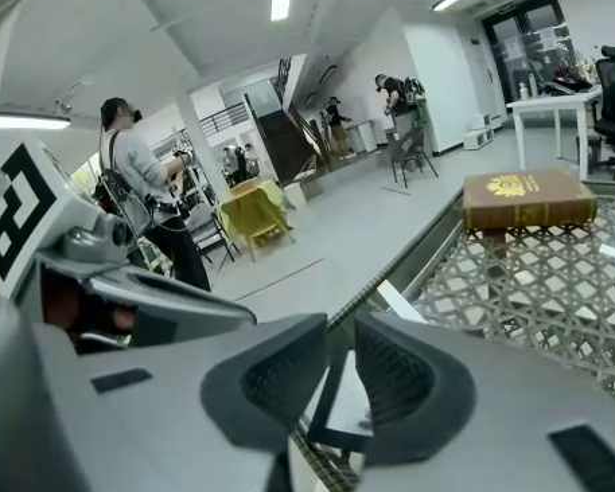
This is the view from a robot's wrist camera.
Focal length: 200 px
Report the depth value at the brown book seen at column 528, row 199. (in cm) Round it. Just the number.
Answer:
19
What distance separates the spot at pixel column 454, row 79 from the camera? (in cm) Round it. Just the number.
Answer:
229
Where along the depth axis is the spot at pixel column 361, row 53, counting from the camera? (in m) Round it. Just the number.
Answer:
2.96
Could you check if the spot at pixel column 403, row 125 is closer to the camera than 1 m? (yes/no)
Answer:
No
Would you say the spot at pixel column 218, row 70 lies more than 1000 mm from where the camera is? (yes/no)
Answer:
Yes
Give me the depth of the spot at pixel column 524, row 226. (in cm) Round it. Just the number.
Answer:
21
